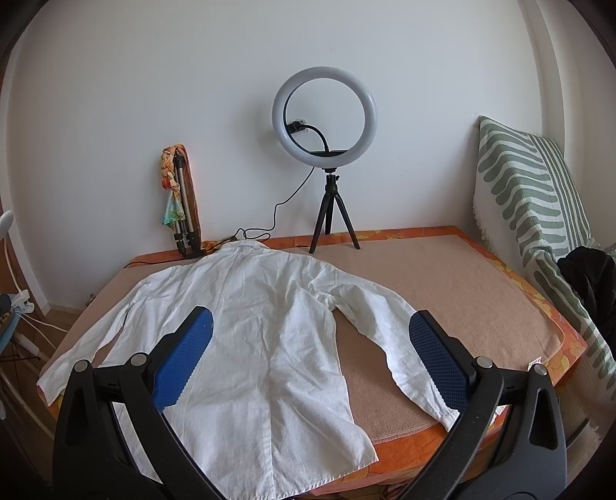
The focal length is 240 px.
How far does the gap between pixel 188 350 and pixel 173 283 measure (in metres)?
0.505

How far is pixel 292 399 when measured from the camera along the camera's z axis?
0.802ft

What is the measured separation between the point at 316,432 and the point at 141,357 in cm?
23.7

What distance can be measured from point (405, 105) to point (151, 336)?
85.3 cm

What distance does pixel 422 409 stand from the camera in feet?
0.728

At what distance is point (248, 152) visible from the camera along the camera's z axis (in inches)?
24.15

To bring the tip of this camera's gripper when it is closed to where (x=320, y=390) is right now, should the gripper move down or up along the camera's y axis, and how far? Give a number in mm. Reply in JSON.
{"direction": "down", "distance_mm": 151}

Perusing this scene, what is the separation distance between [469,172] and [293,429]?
87.5 cm

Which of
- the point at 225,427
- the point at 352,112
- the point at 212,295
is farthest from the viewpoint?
the point at 352,112

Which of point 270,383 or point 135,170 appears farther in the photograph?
point 135,170

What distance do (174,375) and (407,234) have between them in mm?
739

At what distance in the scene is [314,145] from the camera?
614 millimetres

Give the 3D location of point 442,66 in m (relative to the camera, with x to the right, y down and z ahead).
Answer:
(0.427, -0.568, 0.512)

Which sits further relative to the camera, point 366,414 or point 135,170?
point 135,170

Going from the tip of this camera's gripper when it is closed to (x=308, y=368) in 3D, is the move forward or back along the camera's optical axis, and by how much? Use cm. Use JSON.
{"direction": "forward", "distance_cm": 16.8}

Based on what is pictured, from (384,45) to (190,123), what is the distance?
2.000ft

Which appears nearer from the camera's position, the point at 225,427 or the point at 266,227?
the point at 225,427

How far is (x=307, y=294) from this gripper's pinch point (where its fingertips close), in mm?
307

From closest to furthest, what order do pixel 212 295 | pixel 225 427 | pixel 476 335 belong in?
pixel 225 427 → pixel 476 335 → pixel 212 295

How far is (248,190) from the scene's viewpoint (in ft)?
2.177

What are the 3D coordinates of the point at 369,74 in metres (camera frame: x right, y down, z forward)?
(0.167, -0.478, 0.536)

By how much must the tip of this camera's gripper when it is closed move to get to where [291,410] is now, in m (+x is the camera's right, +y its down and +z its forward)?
(-0.024, 0.165, 0.104)

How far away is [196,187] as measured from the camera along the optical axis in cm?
64.2

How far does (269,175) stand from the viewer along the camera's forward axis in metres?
0.649

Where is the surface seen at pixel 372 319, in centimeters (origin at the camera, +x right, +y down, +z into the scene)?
(9.6, 11.8, 34.2)

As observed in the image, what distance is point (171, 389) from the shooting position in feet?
0.205

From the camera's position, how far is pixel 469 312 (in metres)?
0.364
